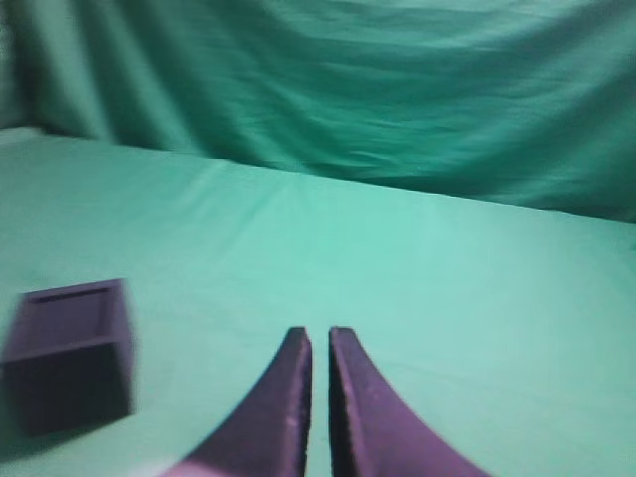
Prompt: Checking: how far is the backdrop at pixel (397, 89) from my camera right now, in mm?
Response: About 704 millimeters from the camera.

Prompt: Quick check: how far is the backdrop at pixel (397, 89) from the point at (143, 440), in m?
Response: The distance is about 0.544 meters.

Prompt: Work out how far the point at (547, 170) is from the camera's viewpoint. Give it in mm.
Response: That's 684 millimeters.

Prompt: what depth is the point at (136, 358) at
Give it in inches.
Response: I'd say 17.7 inches.

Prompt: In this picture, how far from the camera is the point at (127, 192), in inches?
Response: Approximately 29.2 inches.

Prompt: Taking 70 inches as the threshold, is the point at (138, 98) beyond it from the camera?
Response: No

